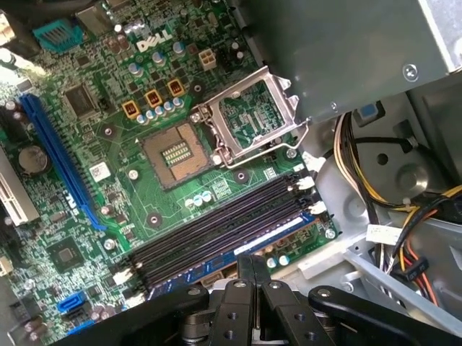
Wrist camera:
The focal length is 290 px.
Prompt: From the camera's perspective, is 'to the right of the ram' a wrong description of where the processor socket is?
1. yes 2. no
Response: 1

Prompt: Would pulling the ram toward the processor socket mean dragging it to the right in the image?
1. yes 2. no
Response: 2

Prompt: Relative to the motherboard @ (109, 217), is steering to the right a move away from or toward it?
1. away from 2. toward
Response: 1

